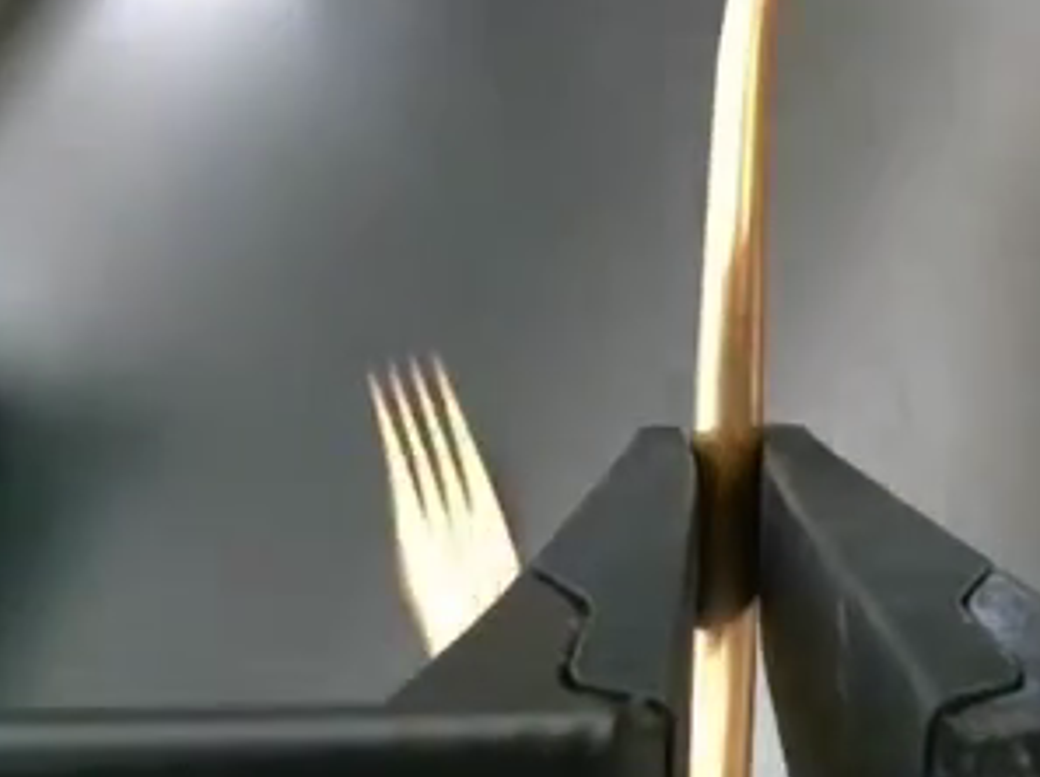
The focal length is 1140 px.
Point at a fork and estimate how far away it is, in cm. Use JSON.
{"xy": [449, 530], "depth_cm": 29.0}
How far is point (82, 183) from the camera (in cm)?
40.2
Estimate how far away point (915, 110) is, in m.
0.305
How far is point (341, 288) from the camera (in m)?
0.341
